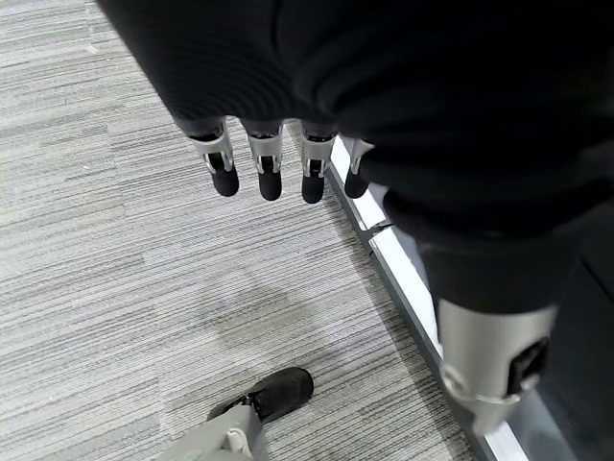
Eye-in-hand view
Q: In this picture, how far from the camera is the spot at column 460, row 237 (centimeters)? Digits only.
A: 6
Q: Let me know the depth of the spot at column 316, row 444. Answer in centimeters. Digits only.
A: 49
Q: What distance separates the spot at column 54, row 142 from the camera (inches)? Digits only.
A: 27
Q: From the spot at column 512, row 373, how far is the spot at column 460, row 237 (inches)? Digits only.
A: 5
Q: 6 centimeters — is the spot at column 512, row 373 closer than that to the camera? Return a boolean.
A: False
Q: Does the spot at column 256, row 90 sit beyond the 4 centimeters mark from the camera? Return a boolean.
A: True
